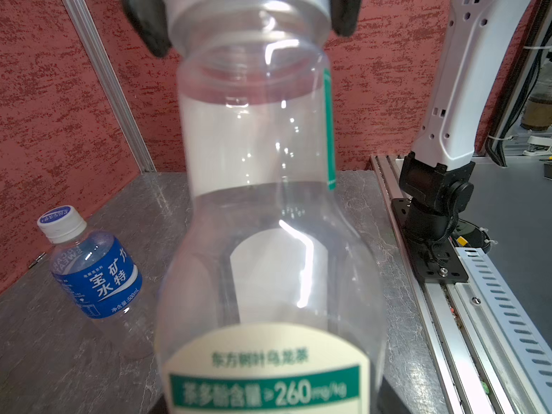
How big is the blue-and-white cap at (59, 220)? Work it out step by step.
True size ≈ 3.4 cm
Edges: (51, 210), (73, 238)
Apparent size = √((73 − 51)² + (238 − 210)²) = 36 px
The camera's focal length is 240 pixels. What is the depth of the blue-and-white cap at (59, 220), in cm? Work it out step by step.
Distance = focal length × true size ÷ apparent size = 240 × 3.4 ÷ 36 = 22.7 cm
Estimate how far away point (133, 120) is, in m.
0.741
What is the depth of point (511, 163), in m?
0.599
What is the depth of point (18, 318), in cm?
39.2
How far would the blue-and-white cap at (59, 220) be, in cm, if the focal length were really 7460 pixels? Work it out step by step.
Distance = focal length × true size ÷ apparent size = 7460 × 3.4 ÷ 36 = 704.6 cm
